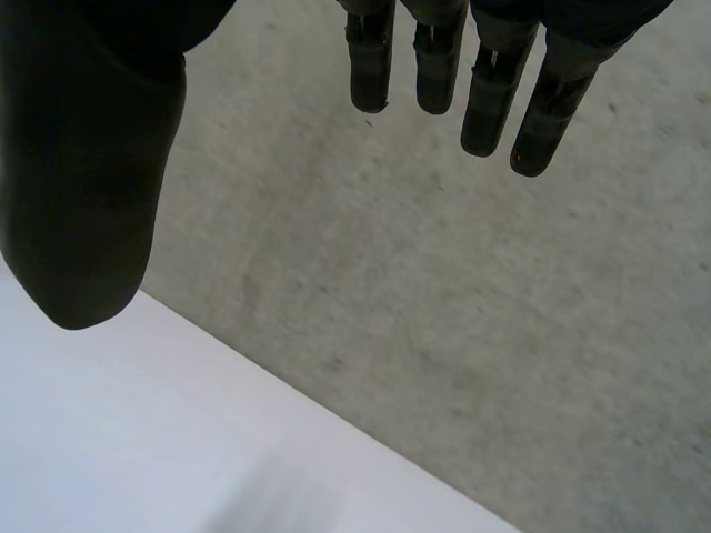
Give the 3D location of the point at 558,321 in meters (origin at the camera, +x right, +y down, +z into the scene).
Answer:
(0.297, 0.084, 0.628)

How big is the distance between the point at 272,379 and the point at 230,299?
0.489ft

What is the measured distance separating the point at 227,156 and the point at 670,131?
63.8 centimetres

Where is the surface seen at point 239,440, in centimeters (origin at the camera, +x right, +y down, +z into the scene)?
(-13.9, 21.9, 53.9)

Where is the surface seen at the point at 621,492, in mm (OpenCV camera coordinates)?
(393, 334, 630)

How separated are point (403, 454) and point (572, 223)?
0.43 metres

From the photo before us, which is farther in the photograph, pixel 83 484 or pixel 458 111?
pixel 458 111

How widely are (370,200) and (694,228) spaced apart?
0.44 meters

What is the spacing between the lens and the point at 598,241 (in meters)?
0.61

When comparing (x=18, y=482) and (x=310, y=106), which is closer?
(x=18, y=482)

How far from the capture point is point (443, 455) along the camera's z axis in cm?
67.9

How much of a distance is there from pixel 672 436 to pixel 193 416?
0.65 meters

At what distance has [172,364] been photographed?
1.980ft

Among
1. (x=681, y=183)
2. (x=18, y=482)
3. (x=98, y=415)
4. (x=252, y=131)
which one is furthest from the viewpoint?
(x=252, y=131)

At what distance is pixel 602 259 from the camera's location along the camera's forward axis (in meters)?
0.61

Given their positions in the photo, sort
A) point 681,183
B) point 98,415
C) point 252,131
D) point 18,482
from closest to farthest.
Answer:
point 18,482 → point 98,415 → point 681,183 → point 252,131

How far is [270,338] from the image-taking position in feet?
2.37

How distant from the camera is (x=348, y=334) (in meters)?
0.69

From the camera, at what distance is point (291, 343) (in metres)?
0.71

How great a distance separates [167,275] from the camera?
0.75m

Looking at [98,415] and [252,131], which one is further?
[252,131]

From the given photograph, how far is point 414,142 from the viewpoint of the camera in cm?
64.6

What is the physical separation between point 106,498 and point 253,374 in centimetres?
30.8
